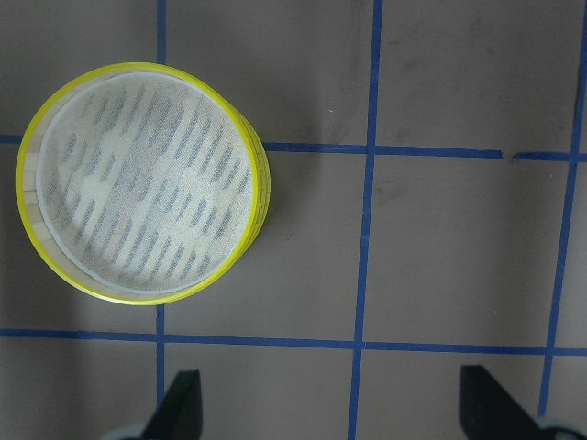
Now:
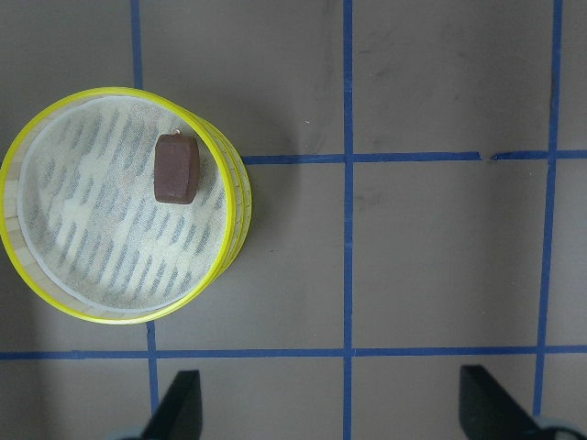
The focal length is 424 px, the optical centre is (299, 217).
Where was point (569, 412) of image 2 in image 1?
[573, 414]
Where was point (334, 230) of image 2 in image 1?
[351, 222]
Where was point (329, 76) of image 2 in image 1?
[356, 66]
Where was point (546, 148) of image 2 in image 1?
[568, 151]
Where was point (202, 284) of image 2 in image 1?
[222, 268]
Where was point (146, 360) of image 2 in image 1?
[154, 344]
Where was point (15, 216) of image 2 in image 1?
[33, 190]
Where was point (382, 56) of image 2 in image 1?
[410, 48]
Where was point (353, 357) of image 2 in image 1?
[363, 350]
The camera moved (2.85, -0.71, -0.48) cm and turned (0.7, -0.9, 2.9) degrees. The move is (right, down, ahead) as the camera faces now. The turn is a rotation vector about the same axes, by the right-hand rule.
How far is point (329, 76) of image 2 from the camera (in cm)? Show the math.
Same point in image 1: (356, 66)
Lens distortion: small
Corrected for the turn = (356, 66) rotated by (-0.7, 0.9, -2.9) degrees = (355, 69)
Shift in x = 355 - 329 = 26 px
Pixels from centre = 355 - 299 = 56 px
Depth = (focal length · move right - pixels from centre · move ahead) / shift = (424 · 2.85 - 56 · (-0.48)) / 26 = (1208.4 - (-26.88)) / 26 = 1235.28 / 26 = 47.5 cm
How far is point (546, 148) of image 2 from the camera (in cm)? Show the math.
Same point in image 1: (568, 151)
Lens distortion: small
Corrected for the turn = (568, 151) rotated by (-0.7, 0.9, -2.9) degrees = (573, 142)
Shift in x = 573 - 546 = 27 px
Pixels from centre = 573 - 299 = 274 px
Depth = (focal length · move right - pixels from centre · move ahead) / shift = (424 · 2.85 - 274 · (-0.48)) / 27 = (1208.4 - (-131.52)) / 27 = 1339.92 / 27 = 49.6 cm
